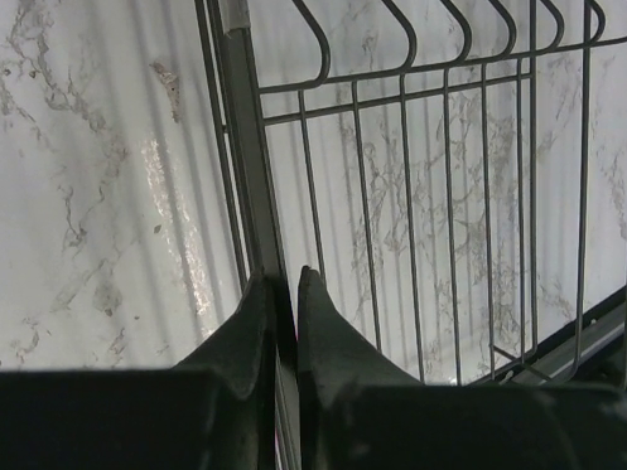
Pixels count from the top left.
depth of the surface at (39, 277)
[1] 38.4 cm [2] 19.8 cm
[2]
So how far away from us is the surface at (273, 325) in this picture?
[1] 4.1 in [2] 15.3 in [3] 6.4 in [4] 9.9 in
[1]
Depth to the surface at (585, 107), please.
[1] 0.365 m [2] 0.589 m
[1]
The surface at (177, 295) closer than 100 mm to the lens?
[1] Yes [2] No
[2]
